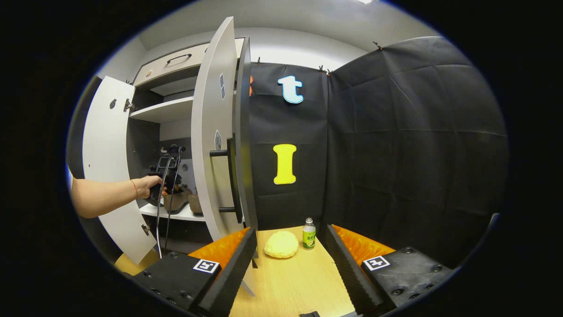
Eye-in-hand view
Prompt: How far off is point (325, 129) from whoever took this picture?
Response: 45 inches

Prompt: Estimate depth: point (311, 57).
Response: 44 inches

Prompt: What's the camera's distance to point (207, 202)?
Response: 7 inches

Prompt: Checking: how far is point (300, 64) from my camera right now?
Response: 44 inches

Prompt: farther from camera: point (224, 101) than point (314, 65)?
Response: No

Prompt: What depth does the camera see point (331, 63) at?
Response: 46 inches

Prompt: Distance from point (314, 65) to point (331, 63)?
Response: 9 inches

